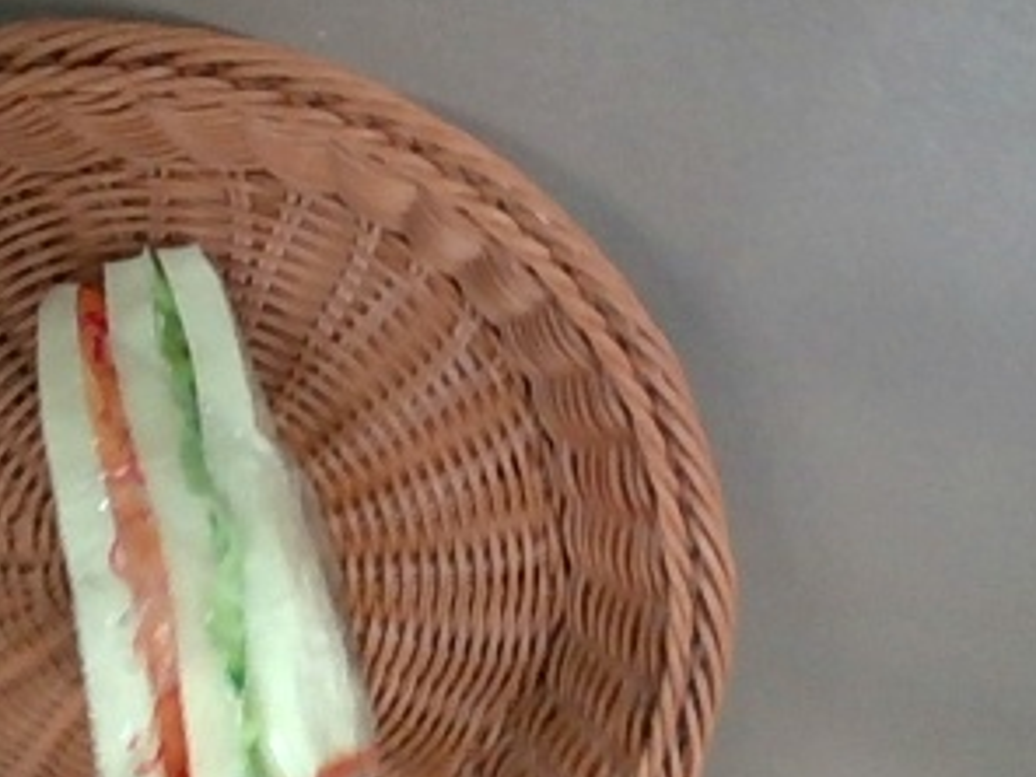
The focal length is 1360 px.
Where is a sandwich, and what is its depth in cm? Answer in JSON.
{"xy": [190, 561], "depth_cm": 30.1}
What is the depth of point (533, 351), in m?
0.349
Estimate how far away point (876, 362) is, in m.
0.373
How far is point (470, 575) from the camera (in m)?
0.381
